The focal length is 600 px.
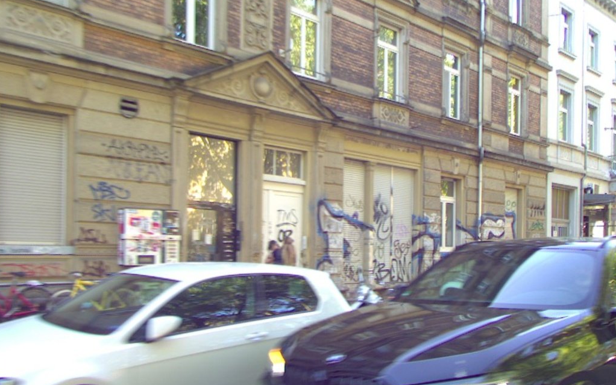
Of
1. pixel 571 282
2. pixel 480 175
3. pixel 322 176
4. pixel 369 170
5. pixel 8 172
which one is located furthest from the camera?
pixel 480 175

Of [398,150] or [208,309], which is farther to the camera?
[398,150]

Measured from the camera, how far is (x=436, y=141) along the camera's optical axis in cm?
1786

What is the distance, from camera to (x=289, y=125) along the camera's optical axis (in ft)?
46.5

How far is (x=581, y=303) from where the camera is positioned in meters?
3.85

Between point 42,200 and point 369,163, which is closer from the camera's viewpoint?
point 42,200

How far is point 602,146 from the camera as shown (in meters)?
26.9

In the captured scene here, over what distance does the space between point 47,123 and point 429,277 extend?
8106 millimetres

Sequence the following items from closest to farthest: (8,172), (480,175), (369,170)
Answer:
1. (8,172)
2. (369,170)
3. (480,175)

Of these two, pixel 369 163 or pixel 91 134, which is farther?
pixel 369 163

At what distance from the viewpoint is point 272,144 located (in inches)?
554

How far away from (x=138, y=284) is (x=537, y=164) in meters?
19.6

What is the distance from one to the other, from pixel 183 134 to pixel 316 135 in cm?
380

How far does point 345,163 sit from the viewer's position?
52.0 ft

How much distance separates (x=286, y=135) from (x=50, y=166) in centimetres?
543

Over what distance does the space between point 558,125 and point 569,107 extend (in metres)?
1.61

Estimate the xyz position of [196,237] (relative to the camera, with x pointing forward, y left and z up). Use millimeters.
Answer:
(14518, 2729, -1072)

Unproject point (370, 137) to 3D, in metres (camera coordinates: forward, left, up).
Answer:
(16.29, -1.66, 1.38)

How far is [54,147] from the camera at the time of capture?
10605 millimetres

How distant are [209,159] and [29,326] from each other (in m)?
9.86

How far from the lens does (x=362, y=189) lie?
16251mm

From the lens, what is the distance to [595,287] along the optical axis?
3999 millimetres

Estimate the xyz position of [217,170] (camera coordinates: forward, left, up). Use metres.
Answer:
(14.06, 2.13, 0.48)
